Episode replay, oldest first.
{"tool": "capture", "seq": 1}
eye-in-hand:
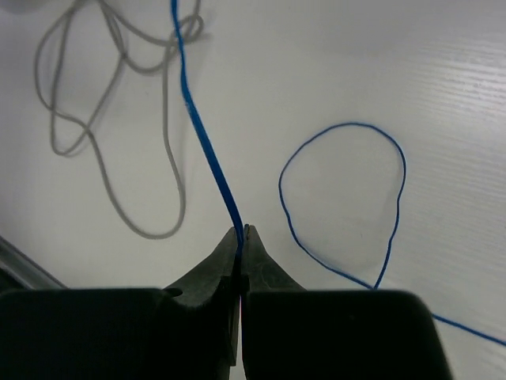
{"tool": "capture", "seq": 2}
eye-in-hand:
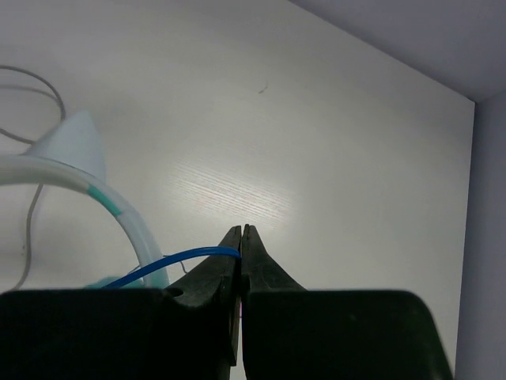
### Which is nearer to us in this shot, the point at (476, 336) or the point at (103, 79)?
The point at (103, 79) is the nearer one.

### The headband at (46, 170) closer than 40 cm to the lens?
yes

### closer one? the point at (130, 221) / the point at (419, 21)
It's the point at (130, 221).

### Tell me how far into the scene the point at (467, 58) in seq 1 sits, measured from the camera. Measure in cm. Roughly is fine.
Looks like 18 cm.

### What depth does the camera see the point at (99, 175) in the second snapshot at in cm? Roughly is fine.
It's roughly 19 cm from the lens.

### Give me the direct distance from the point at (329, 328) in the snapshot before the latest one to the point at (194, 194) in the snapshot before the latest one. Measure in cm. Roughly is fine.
Approximately 26 cm.

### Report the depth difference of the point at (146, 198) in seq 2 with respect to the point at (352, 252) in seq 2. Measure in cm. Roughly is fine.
Just about -9 cm.

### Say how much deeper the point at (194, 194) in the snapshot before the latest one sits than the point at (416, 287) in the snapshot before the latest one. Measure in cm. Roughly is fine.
Close to 8 cm.

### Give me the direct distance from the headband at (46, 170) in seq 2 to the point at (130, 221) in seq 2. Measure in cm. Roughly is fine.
Best guess: 6 cm.

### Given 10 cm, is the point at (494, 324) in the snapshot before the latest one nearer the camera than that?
no

